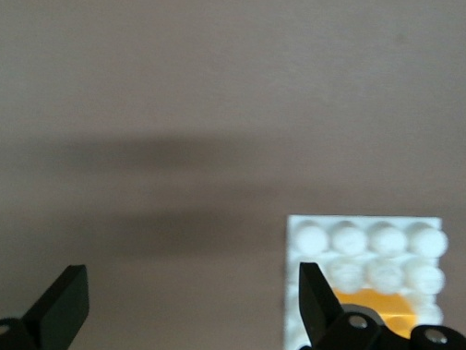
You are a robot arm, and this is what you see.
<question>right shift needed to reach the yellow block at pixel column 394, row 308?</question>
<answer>yes</answer>
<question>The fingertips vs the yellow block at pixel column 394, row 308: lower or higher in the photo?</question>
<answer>higher</answer>
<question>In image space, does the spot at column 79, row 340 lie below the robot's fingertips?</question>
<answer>yes</answer>
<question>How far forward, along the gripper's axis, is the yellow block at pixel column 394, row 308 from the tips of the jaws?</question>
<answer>11.7 cm</answer>
